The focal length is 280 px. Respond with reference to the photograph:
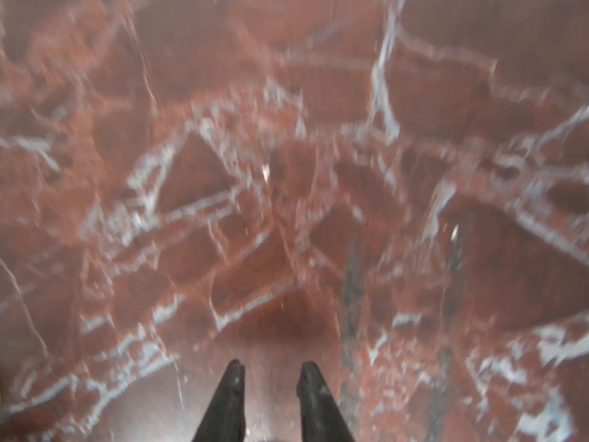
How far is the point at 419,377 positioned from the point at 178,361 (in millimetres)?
119

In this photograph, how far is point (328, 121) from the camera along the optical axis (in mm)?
153

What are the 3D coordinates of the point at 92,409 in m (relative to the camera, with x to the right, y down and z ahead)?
(-0.098, 0.086, 0.128)

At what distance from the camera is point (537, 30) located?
6.70 inches

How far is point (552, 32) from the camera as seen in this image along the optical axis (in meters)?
0.17

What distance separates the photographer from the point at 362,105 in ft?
0.51

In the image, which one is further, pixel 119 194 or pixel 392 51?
pixel 392 51

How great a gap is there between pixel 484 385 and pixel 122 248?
0.629ft

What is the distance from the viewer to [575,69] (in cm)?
17.0

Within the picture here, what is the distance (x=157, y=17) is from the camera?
15.0 centimetres

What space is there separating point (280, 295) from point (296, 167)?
6.3cm

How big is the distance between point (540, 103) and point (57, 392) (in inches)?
11.39

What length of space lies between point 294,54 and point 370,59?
0.04m

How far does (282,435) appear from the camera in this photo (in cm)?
13.5

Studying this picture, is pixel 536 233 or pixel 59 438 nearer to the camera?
pixel 59 438

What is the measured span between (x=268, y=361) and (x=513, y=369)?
0.12 metres

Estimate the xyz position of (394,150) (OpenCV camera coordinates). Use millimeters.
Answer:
(53, -36, 155)

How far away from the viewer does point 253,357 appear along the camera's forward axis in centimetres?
13.7

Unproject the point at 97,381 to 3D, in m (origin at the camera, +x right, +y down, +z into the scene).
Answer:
(-0.097, 0.074, 0.129)

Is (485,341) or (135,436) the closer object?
(135,436)

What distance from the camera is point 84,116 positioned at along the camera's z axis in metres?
0.14
